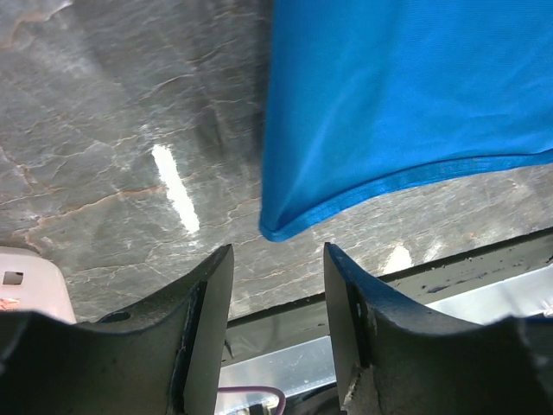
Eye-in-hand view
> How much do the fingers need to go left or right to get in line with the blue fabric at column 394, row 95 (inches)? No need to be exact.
Right by 2 in
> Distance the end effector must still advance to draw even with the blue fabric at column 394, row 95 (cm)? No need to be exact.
5 cm
